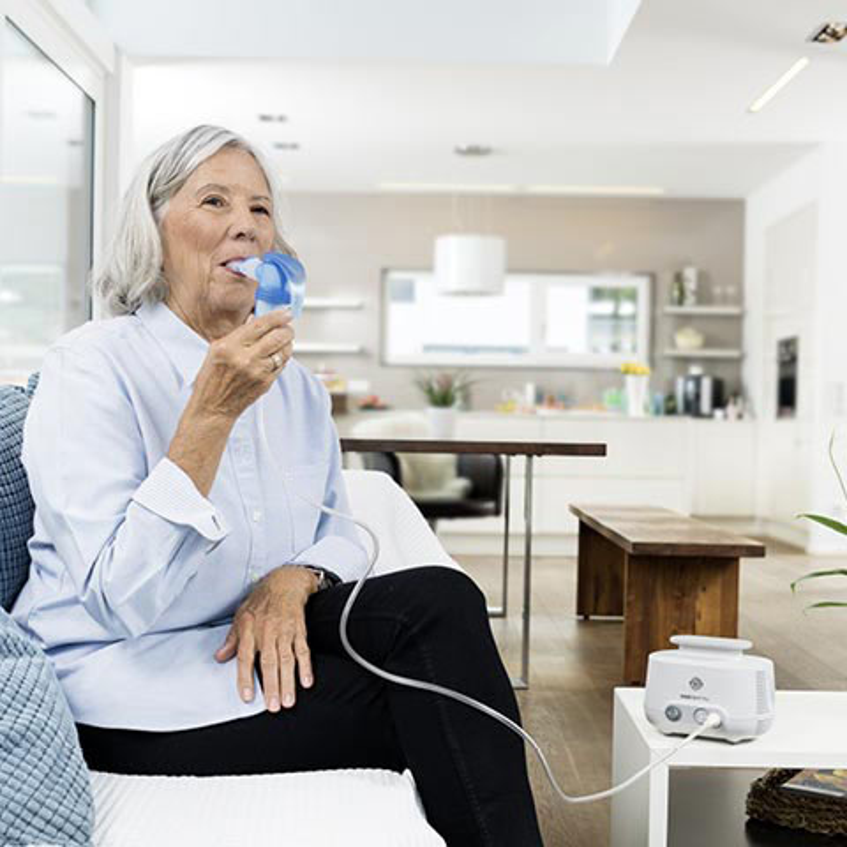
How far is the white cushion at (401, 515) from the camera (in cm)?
236.1
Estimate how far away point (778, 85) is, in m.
5.834
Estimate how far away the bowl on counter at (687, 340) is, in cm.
875.0
